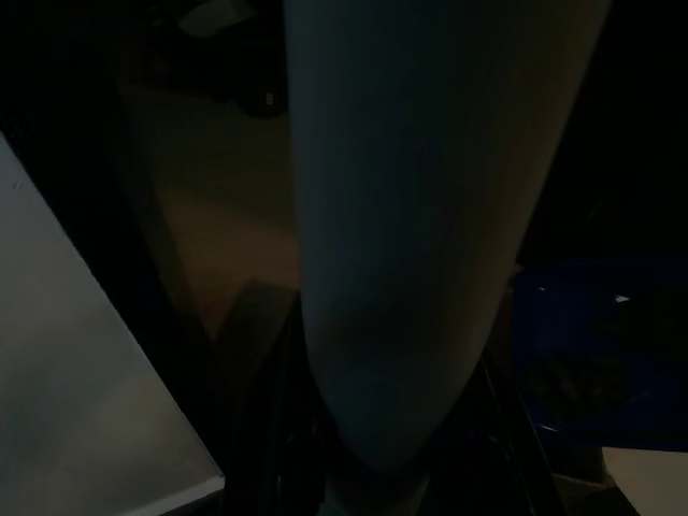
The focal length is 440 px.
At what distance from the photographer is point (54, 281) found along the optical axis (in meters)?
0.241

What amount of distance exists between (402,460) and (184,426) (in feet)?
1.388

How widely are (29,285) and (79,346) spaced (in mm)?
68

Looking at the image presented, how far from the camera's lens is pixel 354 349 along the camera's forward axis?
59 millimetres

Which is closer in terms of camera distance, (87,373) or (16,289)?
(16,289)

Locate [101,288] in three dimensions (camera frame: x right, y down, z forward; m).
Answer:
(-0.141, 0.018, 0.251)

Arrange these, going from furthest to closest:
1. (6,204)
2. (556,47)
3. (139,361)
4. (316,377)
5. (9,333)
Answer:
(139,361), (9,333), (6,204), (316,377), (556,47)

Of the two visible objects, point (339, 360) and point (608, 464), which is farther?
point (608, 464)

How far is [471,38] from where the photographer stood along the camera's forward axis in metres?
0.041

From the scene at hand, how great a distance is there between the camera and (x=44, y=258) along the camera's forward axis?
228mm

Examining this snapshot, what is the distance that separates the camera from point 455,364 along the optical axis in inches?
2.42

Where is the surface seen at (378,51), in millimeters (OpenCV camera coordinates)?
(3, -20, 43)

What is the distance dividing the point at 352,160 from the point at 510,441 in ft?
0.157

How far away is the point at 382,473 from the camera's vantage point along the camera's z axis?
74 mm

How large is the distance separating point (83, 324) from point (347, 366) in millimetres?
272

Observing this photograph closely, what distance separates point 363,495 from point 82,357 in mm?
288

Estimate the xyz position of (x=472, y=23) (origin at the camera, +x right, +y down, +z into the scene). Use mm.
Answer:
(12, -22, 41)

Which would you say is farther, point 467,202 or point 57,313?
point 57,313

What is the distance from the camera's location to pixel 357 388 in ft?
0.204

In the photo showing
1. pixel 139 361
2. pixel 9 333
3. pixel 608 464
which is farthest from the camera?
pixel 608 464

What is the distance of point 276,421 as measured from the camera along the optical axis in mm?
63

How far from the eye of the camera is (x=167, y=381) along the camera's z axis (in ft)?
1.148

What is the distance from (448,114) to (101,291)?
26.9 centimetres
